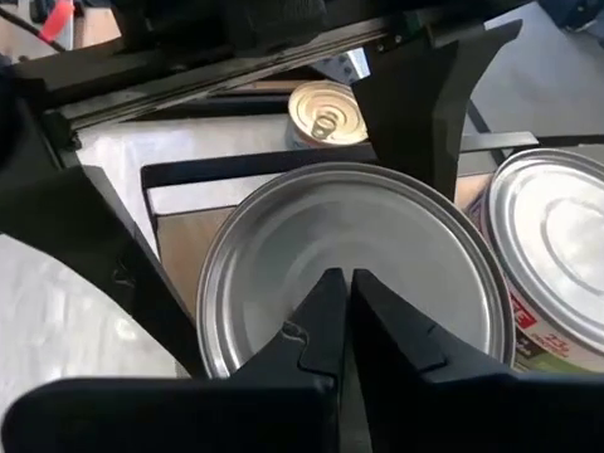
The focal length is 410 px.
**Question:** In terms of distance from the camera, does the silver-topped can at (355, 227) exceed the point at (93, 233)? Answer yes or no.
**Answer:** yes

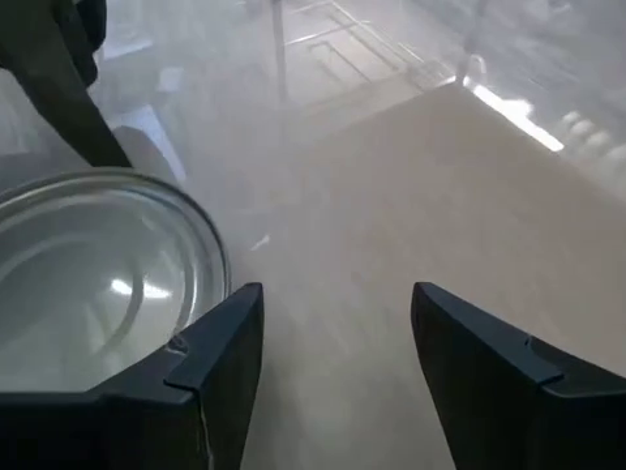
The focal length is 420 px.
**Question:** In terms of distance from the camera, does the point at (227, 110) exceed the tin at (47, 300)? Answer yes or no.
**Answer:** yes

